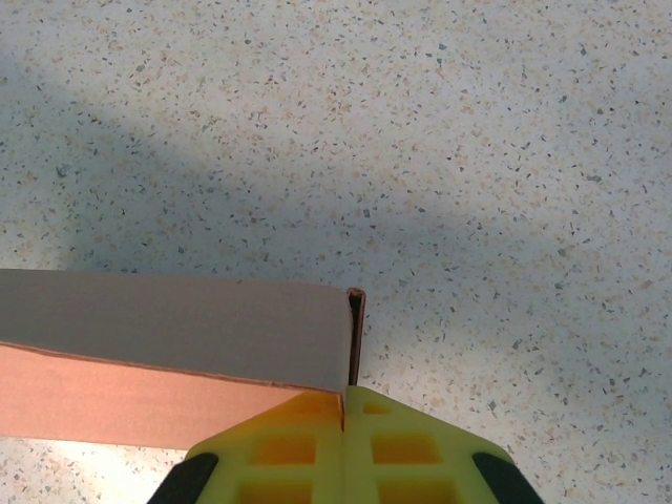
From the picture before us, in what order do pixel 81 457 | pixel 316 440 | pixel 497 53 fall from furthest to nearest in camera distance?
1. pixel 497 53
2. pixel 81 457
3. pixel 316 440

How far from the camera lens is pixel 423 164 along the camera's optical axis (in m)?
0.22

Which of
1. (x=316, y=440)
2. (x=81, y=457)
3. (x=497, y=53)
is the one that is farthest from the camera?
(x=497, y=53)

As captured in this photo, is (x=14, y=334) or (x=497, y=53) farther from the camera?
(x=497, y=53)

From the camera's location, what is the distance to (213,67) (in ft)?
0.76

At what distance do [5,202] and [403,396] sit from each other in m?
0.23

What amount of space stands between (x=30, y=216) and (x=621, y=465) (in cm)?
32.1

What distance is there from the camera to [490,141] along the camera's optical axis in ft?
0.72

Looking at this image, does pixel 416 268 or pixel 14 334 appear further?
pixel 416 268

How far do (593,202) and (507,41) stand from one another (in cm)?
10.1

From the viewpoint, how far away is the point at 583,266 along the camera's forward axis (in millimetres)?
206

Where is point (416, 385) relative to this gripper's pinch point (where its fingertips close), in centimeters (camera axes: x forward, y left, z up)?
(10.5, -3.7, -2.8)

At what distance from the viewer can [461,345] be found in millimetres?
201

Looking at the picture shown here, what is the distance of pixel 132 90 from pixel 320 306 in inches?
7.86

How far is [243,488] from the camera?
5.9 cm

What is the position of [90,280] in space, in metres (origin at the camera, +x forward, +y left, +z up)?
(0.111, 0.067, -0.007)

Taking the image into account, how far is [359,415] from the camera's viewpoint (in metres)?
0.08

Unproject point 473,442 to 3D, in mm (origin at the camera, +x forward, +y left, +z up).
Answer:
(66, -22, -30)

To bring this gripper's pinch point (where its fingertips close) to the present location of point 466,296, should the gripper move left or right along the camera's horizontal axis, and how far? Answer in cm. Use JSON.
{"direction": "right", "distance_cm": 6.3}

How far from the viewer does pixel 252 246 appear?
0.21 m

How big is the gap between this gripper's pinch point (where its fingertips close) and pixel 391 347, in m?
0.11

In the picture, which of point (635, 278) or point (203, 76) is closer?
point (635, 278)

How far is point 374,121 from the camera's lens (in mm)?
222

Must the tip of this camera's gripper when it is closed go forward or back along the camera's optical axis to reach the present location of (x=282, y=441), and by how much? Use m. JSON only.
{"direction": "back", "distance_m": 0.021}

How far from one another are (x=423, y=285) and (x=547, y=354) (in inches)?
2.69

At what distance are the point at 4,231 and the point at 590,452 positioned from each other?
1.035 feet

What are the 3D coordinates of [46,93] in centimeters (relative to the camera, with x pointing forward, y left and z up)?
(23.1, 16.5, 9.2)
